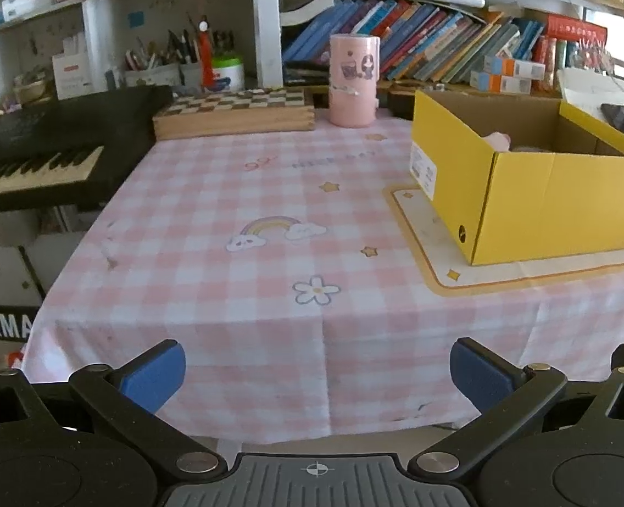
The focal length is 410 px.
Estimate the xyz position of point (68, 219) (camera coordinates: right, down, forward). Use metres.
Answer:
(-0.664, -0.089, 0.979)

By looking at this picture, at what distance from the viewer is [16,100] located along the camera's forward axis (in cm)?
84.1

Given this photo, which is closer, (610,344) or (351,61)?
(610,344)

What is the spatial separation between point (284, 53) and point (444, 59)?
35.9 centimetres

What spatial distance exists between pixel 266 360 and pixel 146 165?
39.4 cm

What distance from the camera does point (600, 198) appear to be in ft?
1.089

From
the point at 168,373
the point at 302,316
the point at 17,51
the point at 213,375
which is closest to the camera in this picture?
the point at 168,373

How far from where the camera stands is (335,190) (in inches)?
19.43

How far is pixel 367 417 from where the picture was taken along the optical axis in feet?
1.351

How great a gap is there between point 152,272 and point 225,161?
257mm

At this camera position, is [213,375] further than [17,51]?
No

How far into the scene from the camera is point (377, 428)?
16.93 inches

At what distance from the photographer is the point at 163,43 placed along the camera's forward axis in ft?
2.943

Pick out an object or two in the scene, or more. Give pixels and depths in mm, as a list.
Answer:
- pink cup [352, 79]: 642 mm

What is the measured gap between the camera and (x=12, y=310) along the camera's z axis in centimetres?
85.3

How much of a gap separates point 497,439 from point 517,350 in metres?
0.340

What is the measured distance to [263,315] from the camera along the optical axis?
0.325 metres

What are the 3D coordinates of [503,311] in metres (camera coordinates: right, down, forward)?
(0.167, 0.052, 0.330)
